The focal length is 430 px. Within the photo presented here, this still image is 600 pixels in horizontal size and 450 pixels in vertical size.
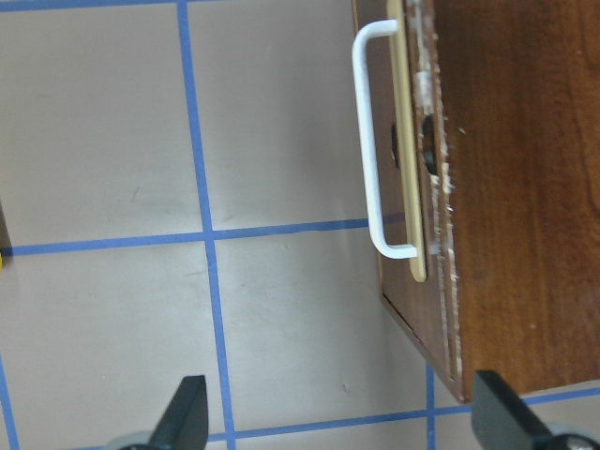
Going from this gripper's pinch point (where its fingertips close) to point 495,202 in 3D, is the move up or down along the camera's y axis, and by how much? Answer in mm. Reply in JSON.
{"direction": "up", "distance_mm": 72}

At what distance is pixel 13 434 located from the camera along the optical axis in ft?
1.603

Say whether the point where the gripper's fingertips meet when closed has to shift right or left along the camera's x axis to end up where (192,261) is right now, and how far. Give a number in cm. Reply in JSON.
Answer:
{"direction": "left", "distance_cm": 13.2}

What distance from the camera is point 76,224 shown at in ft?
1.500

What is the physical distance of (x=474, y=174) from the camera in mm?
260

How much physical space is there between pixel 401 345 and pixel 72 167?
0.410m

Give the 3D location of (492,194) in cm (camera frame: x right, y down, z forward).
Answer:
(11.5, -2.0, 26.3)

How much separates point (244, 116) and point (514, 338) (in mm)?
323

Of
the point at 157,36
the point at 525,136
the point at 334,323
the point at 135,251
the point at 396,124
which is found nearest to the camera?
the point at 525,136

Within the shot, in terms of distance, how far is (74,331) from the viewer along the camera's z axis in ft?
1.559

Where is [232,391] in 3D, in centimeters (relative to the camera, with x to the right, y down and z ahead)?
(-8.1, 19.0, 50.1)

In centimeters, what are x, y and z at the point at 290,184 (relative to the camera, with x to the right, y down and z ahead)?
(-1.3, -4.6, 46.8)

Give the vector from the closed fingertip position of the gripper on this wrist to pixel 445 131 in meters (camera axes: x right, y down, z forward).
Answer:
(0.072, -0.113, 0.095)

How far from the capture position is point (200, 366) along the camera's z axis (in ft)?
1.618

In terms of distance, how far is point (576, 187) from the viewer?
0.267 meters

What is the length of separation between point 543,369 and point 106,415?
451mm

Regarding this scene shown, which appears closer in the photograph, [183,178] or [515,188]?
[515,188]

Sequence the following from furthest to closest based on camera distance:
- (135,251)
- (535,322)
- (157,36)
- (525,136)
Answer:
(135,251) > (157,36) > (535,322) > (525,136)

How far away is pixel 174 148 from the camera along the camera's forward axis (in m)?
0.453

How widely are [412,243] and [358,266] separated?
0.168 meters

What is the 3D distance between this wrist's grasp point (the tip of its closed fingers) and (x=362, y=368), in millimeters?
371

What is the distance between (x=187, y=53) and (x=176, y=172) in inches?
4.75

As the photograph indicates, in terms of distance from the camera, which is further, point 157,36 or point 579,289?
point 157,36

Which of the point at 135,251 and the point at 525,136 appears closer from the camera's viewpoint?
the point at 525,136

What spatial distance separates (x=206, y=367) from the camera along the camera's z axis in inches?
19.45

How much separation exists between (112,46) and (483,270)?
1.313 ft

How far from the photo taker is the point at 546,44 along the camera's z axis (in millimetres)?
251
